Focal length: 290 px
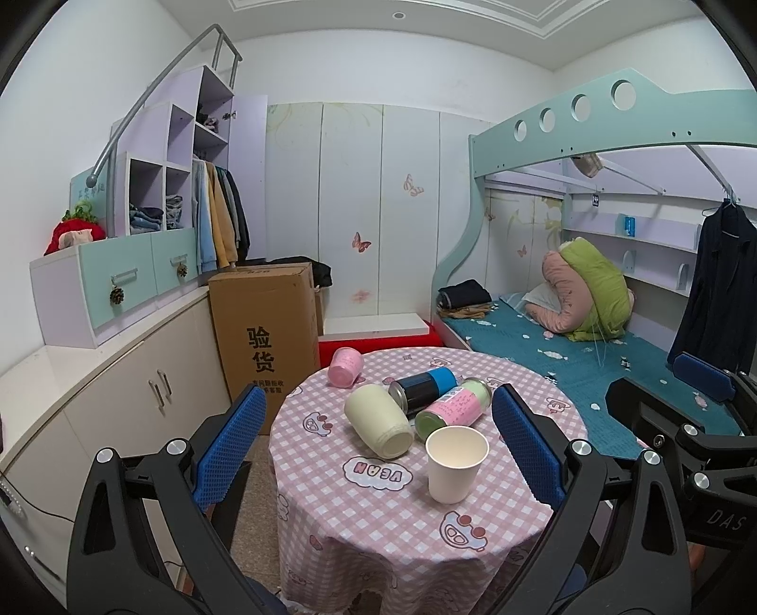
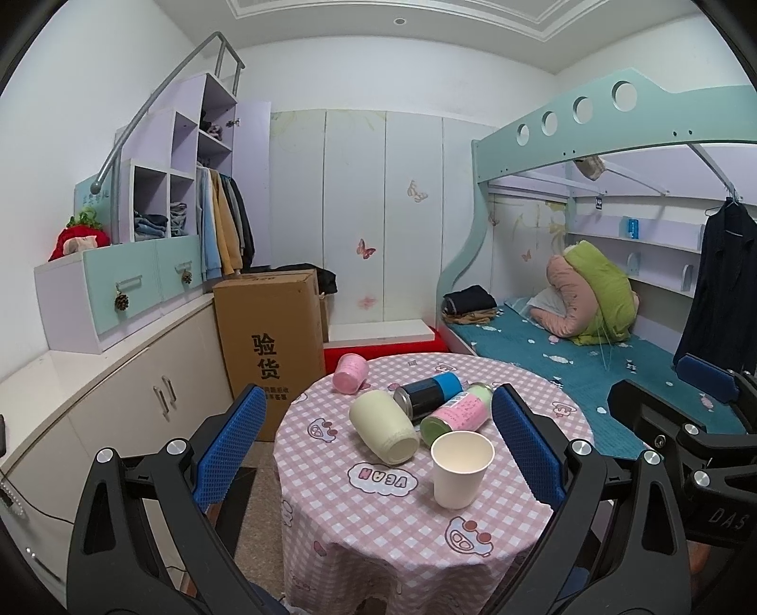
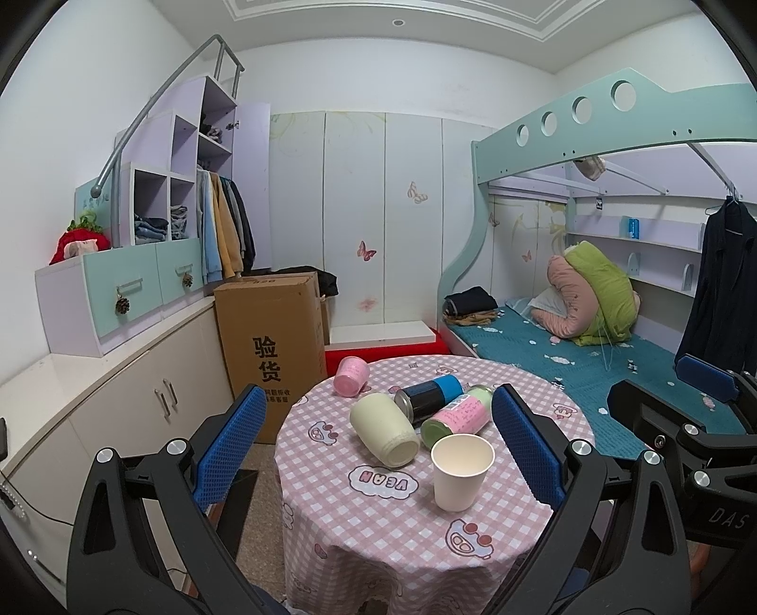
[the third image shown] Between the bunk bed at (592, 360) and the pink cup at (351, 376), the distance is 128.0 centimeters.
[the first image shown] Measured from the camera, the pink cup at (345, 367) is 56.3 centimeters away.
